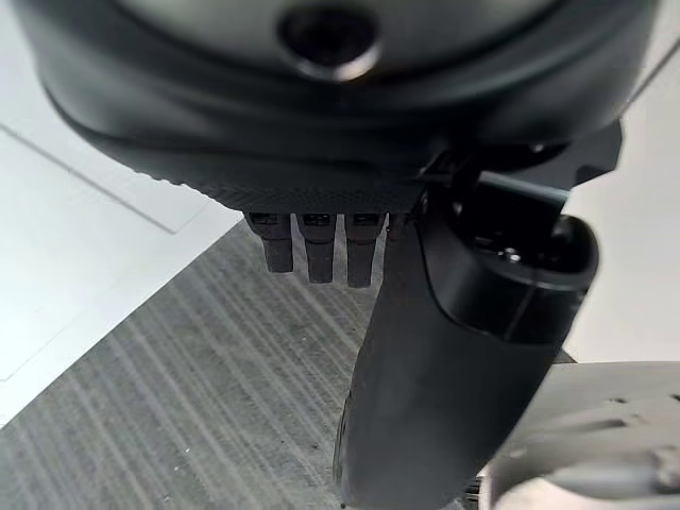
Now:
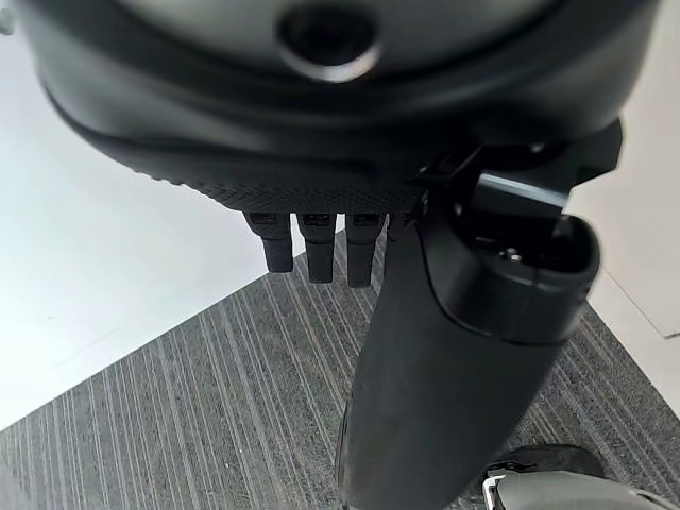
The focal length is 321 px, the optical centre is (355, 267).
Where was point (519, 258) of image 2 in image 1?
on the gripper
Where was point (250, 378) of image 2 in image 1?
[180, 381]
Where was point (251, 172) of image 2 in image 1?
on the gripper
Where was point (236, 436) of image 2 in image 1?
[179, 438]
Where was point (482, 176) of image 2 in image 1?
on the gripper
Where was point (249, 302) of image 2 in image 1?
[161, 309]
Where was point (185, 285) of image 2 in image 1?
[84, 307]
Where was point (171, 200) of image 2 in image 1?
[45, 217]
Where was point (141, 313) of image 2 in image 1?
[42, 348]
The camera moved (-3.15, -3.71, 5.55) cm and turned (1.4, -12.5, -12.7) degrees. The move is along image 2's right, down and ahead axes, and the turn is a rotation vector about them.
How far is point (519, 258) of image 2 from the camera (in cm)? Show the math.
Same point in image 1: it moves with the camera, so can't triangulate
Estimated depth ≈ 6.1 cm
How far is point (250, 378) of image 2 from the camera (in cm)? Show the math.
Same point in image 1: (180, 381)
Lens distortion: small
Corrected for the turn = (180, 381) rotated by (-1.4, 12.5, 12.7) degrees = (242, 348)
Disparity in y = 348 − 378 = -30 px
Pixels from centre = 348 − 267 = 81 px
Depth = (focal length × move down − pixels from centre × move ahead) / disparity = (321 × (-3.71) − 81 × 5.55) / (-30) = (-1190.91 − 449.55) / (-30) = -1640.46 / (-30) = 54.7 cm
